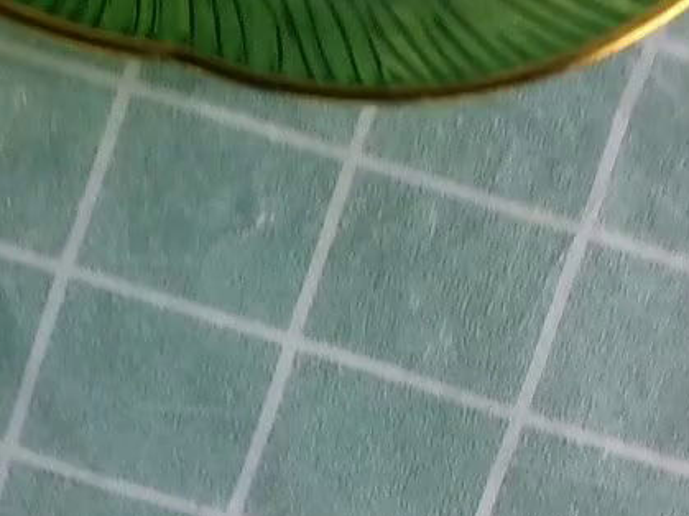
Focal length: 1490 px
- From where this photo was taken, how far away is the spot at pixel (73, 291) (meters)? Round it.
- About 0.30 meters.
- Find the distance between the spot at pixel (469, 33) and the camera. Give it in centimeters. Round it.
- About 28 centimeters.
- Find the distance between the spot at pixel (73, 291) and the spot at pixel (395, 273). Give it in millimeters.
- About 65 millimeters.
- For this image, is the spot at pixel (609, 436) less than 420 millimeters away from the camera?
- Yep.
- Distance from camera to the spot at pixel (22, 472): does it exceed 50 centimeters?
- Nope.
